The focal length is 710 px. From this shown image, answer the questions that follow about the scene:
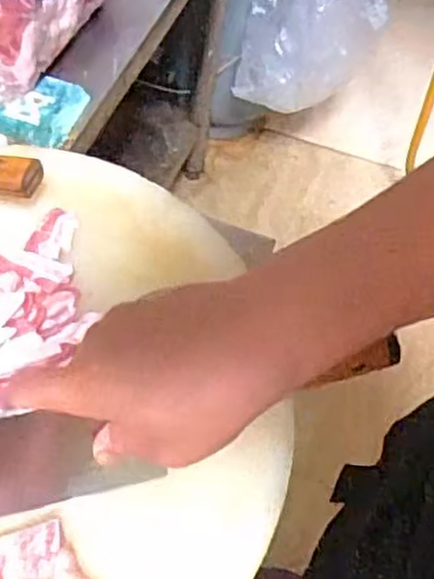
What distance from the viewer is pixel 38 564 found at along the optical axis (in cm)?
38.0

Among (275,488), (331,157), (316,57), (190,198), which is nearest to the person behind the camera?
(275,488)

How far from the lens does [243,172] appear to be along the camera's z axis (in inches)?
65.47

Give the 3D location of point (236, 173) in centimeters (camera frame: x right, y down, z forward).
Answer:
(4.5, -27.1, 165.7)

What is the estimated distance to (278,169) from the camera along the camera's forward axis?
1.698m

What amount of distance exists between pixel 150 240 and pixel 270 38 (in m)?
0.893

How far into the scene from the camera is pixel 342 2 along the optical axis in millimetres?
1241

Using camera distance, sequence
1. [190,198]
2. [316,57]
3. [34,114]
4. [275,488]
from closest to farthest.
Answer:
[275,488] < [34,114] < [316,57] < [190,198]

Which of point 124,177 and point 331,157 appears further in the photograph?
point 331,157

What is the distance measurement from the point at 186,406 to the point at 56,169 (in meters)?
0.315

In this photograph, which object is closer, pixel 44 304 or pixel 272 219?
pixel 44 304

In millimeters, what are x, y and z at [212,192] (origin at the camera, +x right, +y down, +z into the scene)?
(-11, -224, 1626)

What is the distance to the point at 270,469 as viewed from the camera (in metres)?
0.447

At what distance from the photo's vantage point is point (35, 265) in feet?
1.616

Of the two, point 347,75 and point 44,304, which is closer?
point 44,304

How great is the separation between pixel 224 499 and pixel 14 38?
16.24 inches

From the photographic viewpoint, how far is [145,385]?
0.972 ft

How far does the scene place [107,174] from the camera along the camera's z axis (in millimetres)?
558

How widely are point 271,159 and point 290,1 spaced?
0.467 metres

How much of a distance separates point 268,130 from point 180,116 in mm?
269

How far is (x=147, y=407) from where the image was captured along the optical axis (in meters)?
0.297

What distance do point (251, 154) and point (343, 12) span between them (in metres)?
0.499

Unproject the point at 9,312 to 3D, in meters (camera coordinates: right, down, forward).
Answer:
(-0.136, 0.015, 0.454)
